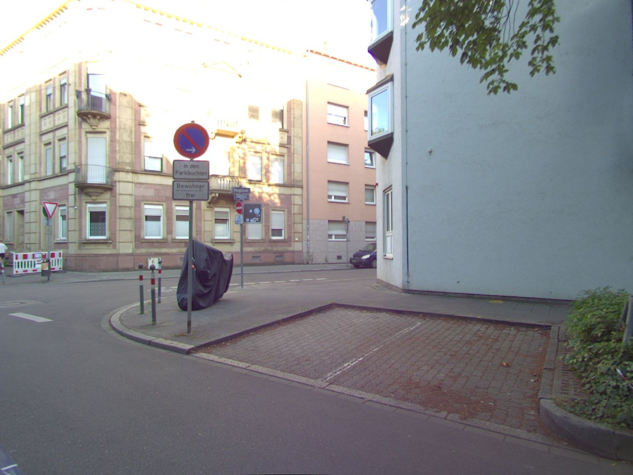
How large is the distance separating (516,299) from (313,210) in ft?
61.3

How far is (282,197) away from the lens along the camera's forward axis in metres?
25.7

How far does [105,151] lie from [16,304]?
12.1 m

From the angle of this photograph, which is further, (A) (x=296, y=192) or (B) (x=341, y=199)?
(B) (x=341, y=199)

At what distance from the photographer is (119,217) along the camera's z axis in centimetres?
1971

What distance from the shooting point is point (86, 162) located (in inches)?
770

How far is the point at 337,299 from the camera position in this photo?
9745 mm

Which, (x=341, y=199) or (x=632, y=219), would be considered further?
(x=341, y=199)

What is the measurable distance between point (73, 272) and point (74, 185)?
437cm

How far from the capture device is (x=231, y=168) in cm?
2340

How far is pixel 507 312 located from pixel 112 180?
18.9 m

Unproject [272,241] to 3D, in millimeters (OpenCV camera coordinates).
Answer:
(-2788, 221, 25067)

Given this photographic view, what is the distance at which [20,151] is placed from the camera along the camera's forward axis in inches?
923

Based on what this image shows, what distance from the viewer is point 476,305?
8.80m

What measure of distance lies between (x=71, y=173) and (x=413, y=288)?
1824 cm

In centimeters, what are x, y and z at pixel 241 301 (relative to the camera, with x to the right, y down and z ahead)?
(-187, 157, 981)

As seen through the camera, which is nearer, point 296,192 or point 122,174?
point 122,174

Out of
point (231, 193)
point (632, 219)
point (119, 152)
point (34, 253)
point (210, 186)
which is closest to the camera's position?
point (210, 186)

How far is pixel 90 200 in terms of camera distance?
1933 cm

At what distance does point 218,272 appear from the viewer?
907cm

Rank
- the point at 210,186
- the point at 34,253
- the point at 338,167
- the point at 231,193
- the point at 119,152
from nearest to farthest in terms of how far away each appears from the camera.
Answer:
1. the point at 210,186
2. the point at 231,193
3. the point at 119,152
4. the point at 34,253
5. the point at 338,167

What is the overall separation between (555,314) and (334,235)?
68.5ft

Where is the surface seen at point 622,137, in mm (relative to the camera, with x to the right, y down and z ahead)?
(6062, -1932, 8255)
